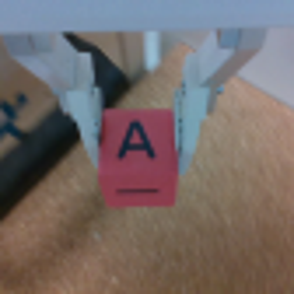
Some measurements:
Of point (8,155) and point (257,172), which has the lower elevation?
point (257,172)
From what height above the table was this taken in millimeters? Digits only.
408
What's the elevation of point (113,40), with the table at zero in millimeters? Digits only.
23
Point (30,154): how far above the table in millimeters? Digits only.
74
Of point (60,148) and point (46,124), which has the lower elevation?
point (60,148)
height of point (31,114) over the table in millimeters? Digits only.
86
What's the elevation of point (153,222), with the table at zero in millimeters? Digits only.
0
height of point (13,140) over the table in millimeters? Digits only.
93
